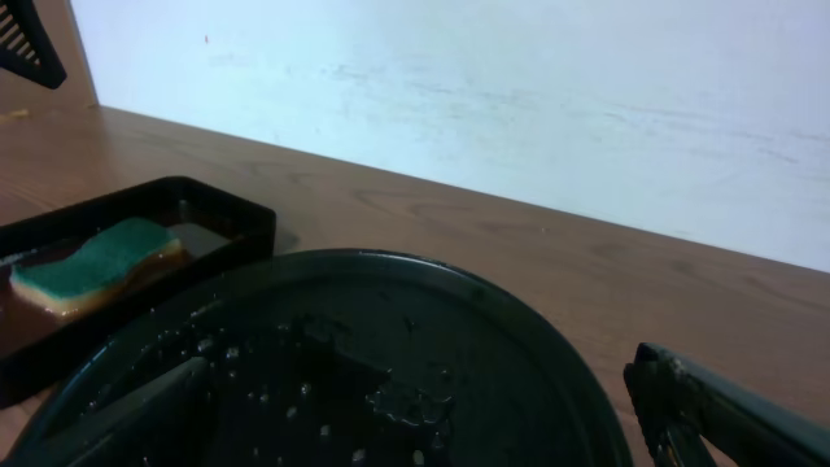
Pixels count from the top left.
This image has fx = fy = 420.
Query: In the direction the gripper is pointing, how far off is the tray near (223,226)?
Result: ~36.4 cm
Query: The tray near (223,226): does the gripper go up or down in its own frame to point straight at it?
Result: Down
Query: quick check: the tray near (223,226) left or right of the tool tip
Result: Left
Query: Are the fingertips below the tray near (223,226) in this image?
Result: Yes
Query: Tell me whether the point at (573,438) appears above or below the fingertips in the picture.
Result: Below
